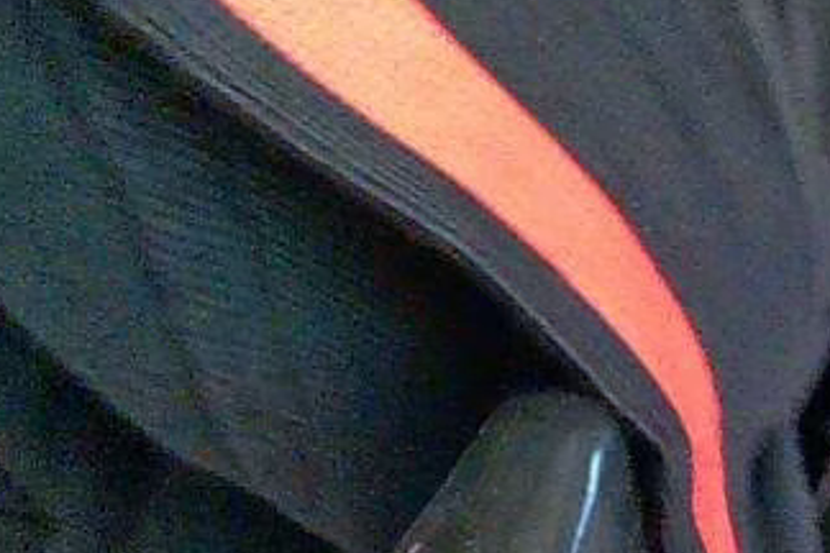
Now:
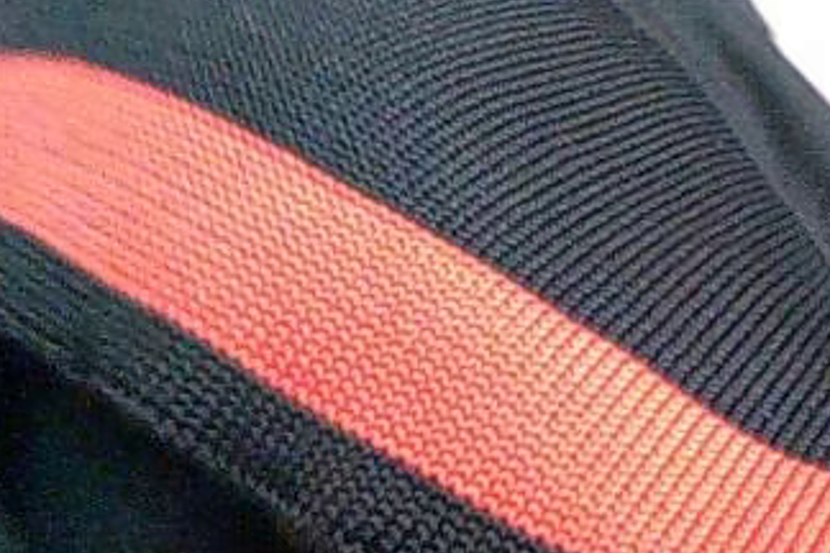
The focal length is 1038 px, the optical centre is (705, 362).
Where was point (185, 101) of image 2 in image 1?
out of view
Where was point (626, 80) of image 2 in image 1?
out of view
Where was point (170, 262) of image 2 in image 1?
out of view
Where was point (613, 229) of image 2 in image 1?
out of view
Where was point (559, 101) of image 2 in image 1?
out of view
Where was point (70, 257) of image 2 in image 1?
out of view
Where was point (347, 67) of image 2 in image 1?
out of view
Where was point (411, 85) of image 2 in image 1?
out of view
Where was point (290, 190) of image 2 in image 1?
out of view
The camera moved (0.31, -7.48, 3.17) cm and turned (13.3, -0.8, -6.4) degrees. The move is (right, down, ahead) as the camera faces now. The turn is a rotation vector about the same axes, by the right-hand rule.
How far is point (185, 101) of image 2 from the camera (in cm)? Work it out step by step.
Match in image 1: out of view, so can't triangulate
Estimated depth ≈ 7.1 cm
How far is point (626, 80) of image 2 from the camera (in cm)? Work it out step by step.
Match in image 1: out of view, so can't triangulate
Estimated depth ≈ 9.1 cm
